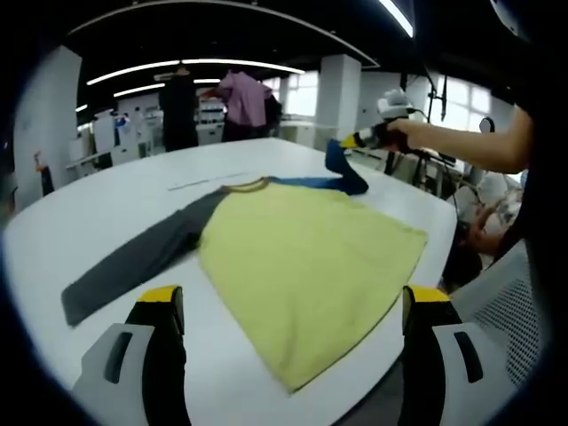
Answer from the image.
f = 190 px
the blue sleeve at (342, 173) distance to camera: 19.6 in.
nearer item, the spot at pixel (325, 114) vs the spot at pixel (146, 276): The spot at pixel (146, 276).
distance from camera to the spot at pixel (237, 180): 20.5 in.
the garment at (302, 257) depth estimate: 10.6 in.
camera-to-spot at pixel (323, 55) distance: 147.2 in.
